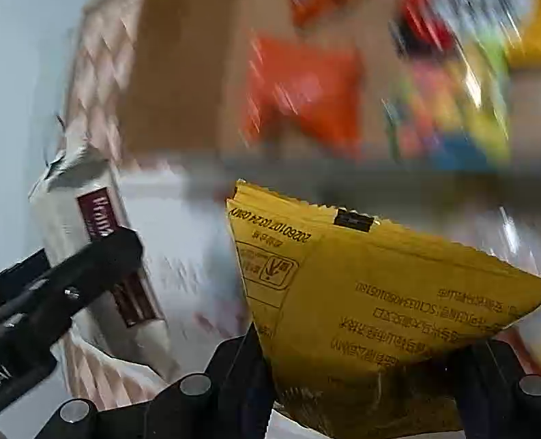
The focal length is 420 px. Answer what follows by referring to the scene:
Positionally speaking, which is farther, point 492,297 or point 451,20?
point 451,20

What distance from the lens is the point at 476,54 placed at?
0.207m

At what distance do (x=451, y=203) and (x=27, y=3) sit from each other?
0.855m

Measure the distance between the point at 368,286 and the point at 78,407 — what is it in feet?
0.217

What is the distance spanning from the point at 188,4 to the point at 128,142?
129 mm

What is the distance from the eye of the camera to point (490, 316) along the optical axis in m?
0.075

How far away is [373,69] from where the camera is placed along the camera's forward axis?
10.56 inches

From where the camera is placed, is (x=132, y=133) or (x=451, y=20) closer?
(x=451, y=20)

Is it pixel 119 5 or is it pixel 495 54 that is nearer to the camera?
pixel 495 54

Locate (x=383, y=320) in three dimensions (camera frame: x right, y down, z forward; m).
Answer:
(0.022, 0.020, 0.081)

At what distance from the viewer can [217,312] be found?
1.120ft

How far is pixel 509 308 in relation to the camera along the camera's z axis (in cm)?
7.4

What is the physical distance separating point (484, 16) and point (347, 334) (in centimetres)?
21.2

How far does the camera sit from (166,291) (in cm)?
37.9

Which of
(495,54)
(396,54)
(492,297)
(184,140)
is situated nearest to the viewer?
(492,297)

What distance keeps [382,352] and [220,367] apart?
3.6cm

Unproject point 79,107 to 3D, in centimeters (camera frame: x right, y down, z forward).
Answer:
(-26.6, -14.4, 51.7)

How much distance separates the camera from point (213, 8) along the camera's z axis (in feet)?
1.100

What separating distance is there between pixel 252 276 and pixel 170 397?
3.1 cm

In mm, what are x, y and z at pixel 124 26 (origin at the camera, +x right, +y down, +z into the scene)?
(-188, -225, 452)

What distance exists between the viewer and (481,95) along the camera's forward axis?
0.678 feet

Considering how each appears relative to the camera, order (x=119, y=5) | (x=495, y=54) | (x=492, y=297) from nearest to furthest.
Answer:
(x=492, y=297)
(x=495, y=54)
(x=119, y=5)

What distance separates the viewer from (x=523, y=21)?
18.8 centimetres
